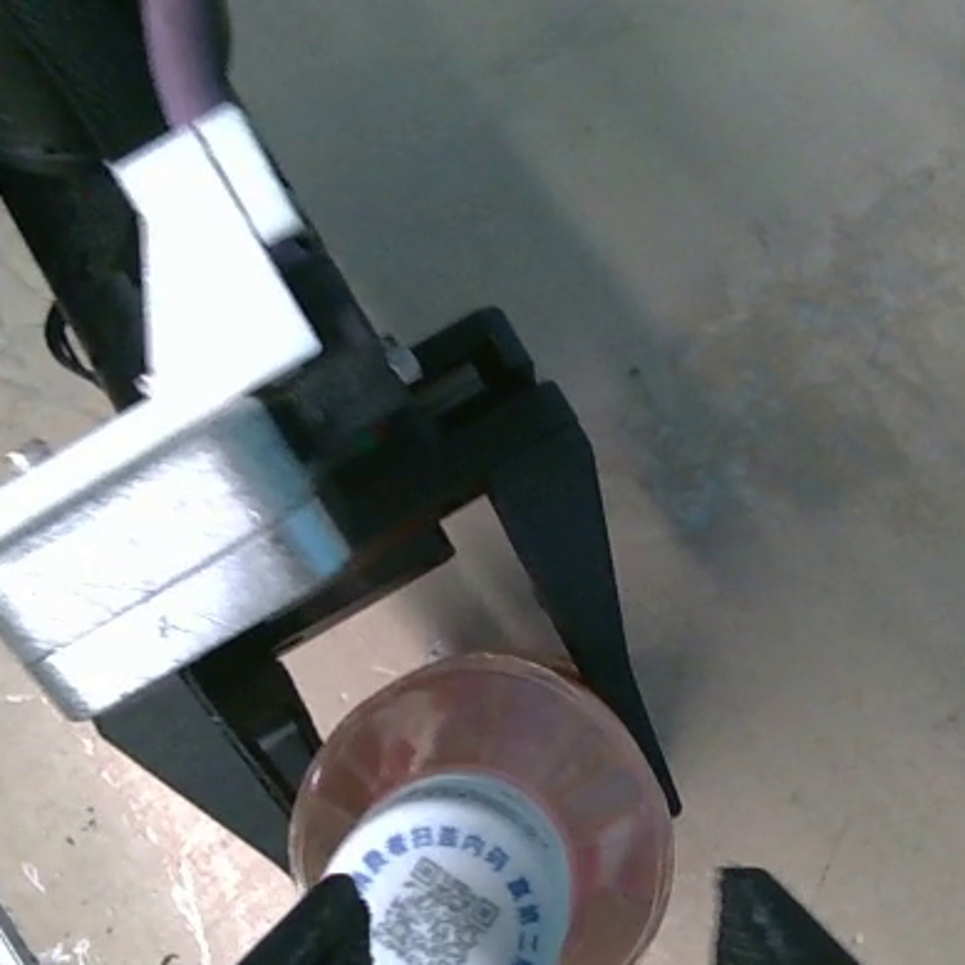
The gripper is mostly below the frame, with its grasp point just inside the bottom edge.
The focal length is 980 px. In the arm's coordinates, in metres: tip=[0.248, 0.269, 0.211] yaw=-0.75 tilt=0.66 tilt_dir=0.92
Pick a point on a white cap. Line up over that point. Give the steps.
White cap: pixel (455, 946)
Where the gripper would land: (560, 886)
Gap right in the picture ≈ -0.013 m
Gap up in the picture ≈ -0.008 m
Picture right, in the arm's axes = (cos(yaw), sin(yaw)) = (cos(-0.75), sin(-0.75)) = (0.732, -0.682)
Picture up, in the arm's axes = (-sin(yaw), cos(yaw)) = (0.682, 0.732)
Move = gap right × picture right + gap up × picture up = -0.013 × (0.732, -0.682) + (-0.008) × (0.682, 0.732) = (-0.015, 0.003) m
Target = tip + move = (0.248, 0.269) + (-0.015, 0.003) = (0.233, 0.272) m
Distance to move = √((-0.015)² + 0.003²) = 0.015 m
Lined up already (within 0.02 m)? 0.015 < 0.02, so yes
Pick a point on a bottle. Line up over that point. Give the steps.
Bottle: pixel (594, 795)
Where the gripper would land: (560, 886)
Gap right in the picture ≈ 0.003 m
Gap up in the picture ≈ 0.010 m
Picture right, in the arm's axes = (cos(yaw), sin(yaw)) = (cos(-0.75), sin(-0.75)) = (0.732, -0.682)
Picture up, in the arm's axes = (-sin(yaw), cos(yaw)) = (0.682, 0.732)
Move = gap right × picture right + gap up × picture up = 0.003 × (0.732, -0.682) + 0.010 × (0.682, 0.732) = (0.009, 0.005) m
Target = tip + move = (0.248, 0.269) + (0.009, 0.005) = (0.257, 0.274) m
Distance to move = √(0.009² + 0.005²) = 0.010 m
Lined up already (within 0.02 m)? 0.010 < 0.02, so yes
